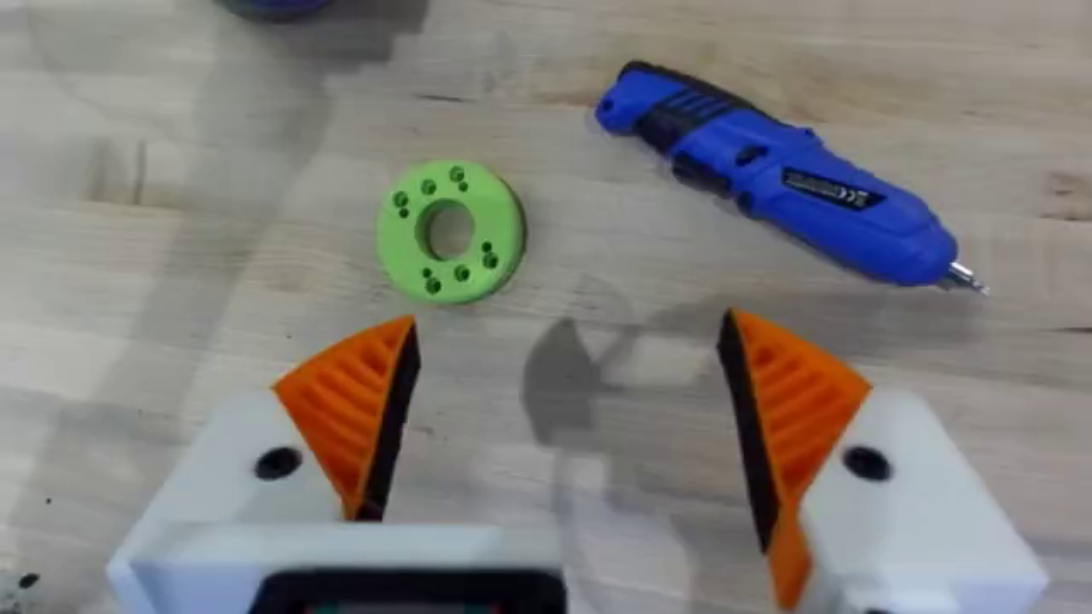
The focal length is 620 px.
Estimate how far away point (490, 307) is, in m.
0.389
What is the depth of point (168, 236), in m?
0.429
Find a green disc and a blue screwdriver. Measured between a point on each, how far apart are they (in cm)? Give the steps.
Green disc: at (441, 185), depth ≈ 37.9 cm
Blue screwdriver: at (753, 159), depth ≈ 33.2 cm
Gap across the image ≈ 17.5 cm
Depth gap = 37.9 - 33.2 = 4.7 cm
Total distance = √(gap across the image² + depth gap²) = √(17.5² + 4.7²) = 18.1 cm
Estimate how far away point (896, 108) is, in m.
0.361
